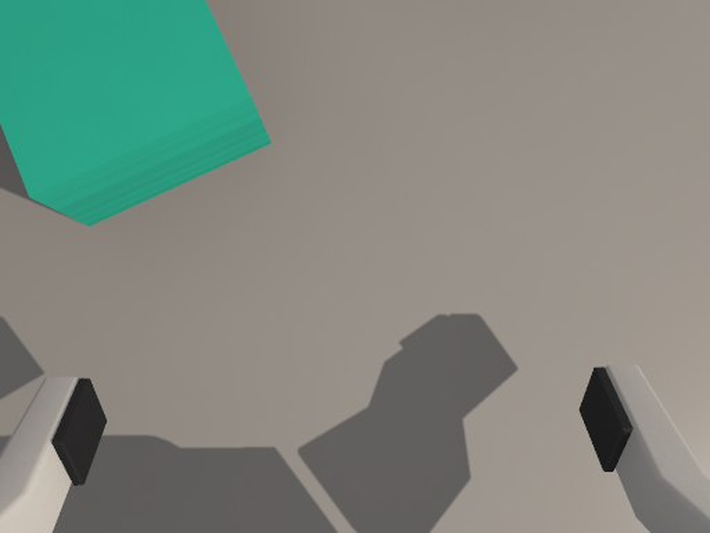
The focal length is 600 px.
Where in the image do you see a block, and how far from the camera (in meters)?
(118,100), 0.140 meters

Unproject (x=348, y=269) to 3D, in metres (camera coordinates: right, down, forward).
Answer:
(-0.002, 0.001, 0.163)

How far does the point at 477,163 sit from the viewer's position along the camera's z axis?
16.7 centimetres

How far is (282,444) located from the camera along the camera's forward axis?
0.156 m

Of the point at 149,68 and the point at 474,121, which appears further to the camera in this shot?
the point at 474,121

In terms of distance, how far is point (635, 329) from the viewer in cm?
15.9

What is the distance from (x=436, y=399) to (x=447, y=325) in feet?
0.064

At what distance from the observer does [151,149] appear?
14.1cm

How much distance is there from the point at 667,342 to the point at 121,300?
0.479 feet

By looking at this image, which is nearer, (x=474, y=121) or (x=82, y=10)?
(x=82, y=10)

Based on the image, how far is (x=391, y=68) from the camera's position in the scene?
0.172 m

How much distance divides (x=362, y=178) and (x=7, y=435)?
116mm

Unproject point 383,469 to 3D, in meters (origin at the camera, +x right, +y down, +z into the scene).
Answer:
(0.007, 0.052, 0.155)

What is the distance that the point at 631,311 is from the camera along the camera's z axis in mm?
160

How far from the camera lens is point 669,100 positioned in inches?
6.64

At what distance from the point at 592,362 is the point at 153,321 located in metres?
0.117

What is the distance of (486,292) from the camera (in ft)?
0.529
